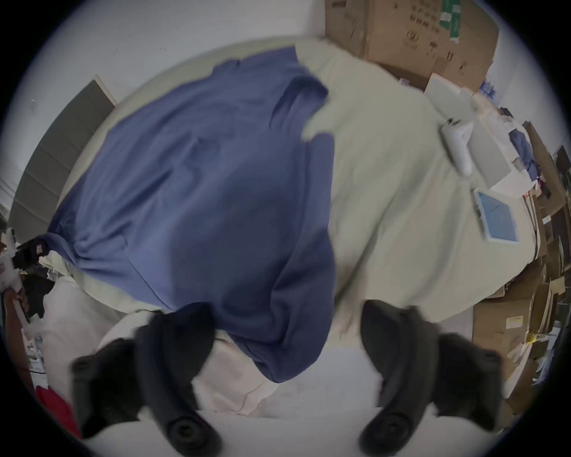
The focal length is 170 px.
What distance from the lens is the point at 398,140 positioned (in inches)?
6.42

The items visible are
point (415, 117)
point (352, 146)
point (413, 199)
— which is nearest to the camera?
point (413, 199)

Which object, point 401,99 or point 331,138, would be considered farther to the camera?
point 401,99

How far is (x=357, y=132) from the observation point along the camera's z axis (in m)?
0.169

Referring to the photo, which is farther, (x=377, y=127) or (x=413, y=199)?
(x=377, y=127)

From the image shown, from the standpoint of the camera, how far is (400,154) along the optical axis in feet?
0.509

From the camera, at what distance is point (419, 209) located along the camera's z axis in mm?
138

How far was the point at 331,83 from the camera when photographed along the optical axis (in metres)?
0.216

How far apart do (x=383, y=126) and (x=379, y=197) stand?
0.389 ft

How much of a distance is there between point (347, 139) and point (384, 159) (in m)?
0.047

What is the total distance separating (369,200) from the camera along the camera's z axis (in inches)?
5.56

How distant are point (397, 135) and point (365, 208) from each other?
0.128m

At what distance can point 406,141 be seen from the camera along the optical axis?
0.163m

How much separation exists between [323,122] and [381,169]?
3.58 inches

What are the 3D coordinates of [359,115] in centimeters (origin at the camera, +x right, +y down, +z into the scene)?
(10.0, -15.3, 18.1)

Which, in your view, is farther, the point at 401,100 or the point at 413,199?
the point at 401,100

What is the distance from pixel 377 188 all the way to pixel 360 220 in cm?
3.8

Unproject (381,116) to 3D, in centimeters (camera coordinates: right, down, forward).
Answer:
(13.7, -15.9, 18.1)

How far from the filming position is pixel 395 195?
0.142 metres

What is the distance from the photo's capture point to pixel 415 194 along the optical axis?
140 mm

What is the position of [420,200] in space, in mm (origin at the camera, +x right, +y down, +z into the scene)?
(140, -30, 138)

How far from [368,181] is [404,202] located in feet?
0.140

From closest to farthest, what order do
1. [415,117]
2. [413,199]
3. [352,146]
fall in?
1. [413,199]
2. [352,146]
3. [415,117]
